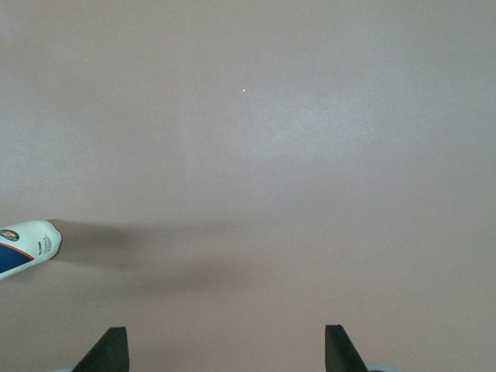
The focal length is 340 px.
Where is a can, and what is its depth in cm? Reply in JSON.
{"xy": [9, 251], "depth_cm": 46.1}
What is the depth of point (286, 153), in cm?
58.3
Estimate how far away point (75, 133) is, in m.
0.580
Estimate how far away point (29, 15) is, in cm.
55.8
